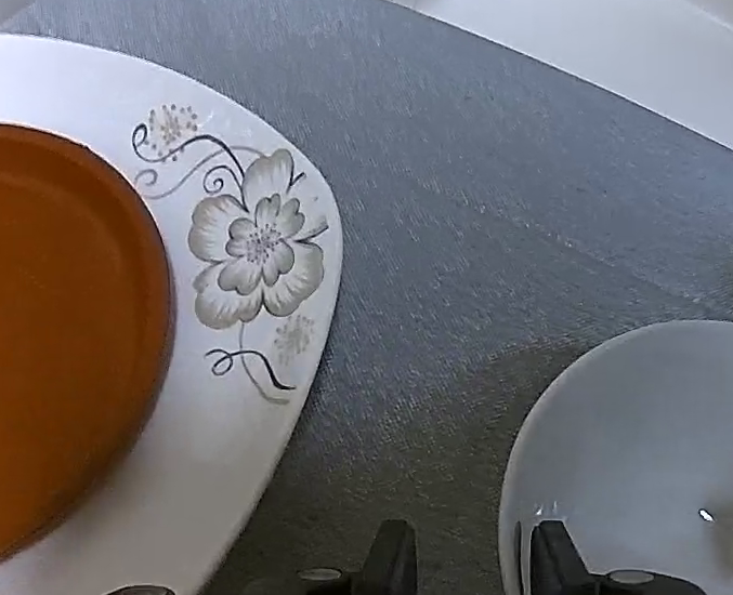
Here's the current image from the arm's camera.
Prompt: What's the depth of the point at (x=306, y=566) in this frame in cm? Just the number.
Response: 19.0

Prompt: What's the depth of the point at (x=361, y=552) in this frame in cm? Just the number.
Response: 19.4

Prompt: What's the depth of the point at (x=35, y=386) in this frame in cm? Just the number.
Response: 19.2

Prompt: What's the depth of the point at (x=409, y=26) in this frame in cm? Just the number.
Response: 32.2

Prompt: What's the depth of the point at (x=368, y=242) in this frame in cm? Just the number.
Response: 25.6

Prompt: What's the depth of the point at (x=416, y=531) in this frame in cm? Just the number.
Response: 19.9

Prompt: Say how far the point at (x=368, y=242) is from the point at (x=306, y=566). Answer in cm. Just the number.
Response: 10.7

